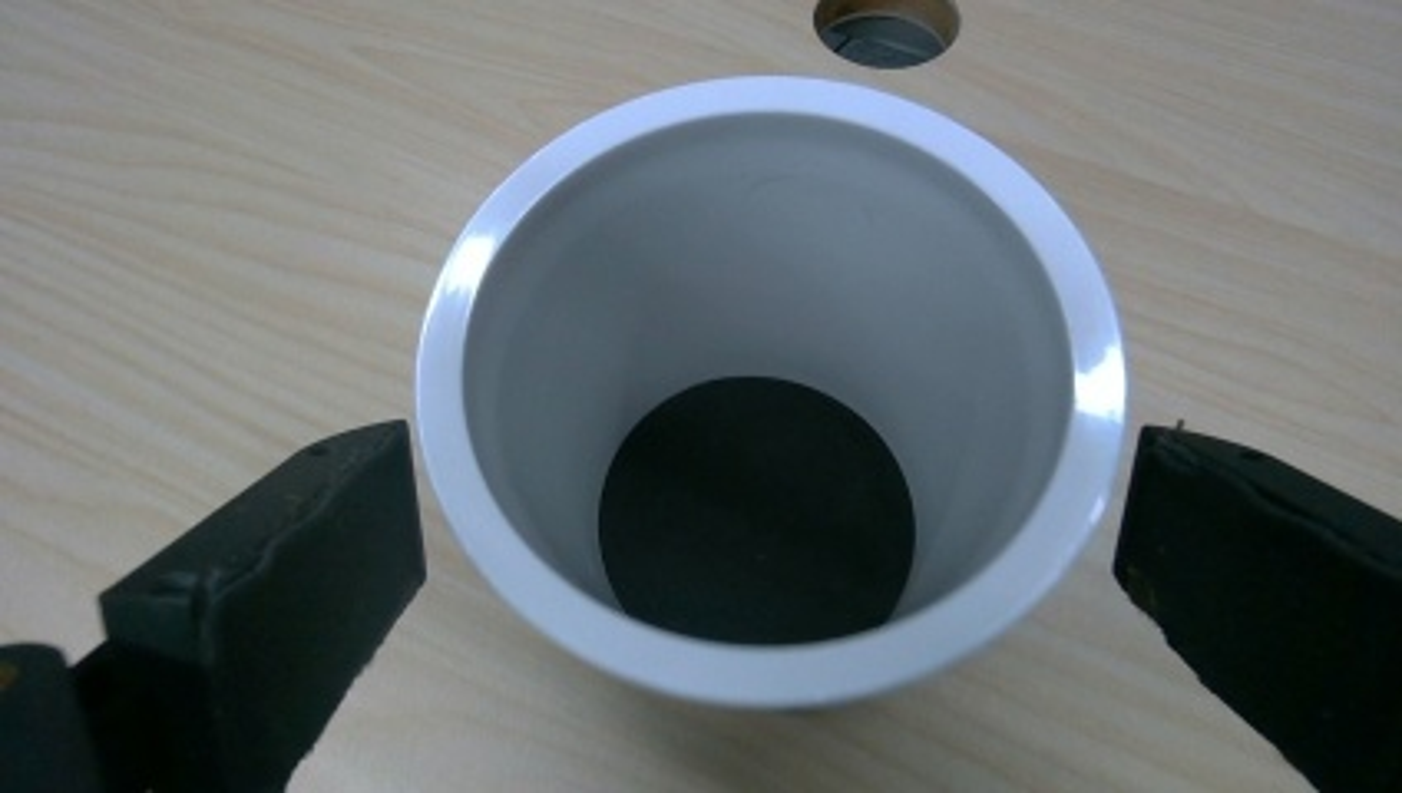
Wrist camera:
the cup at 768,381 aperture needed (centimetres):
10.5
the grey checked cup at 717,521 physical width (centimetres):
Not in this picture
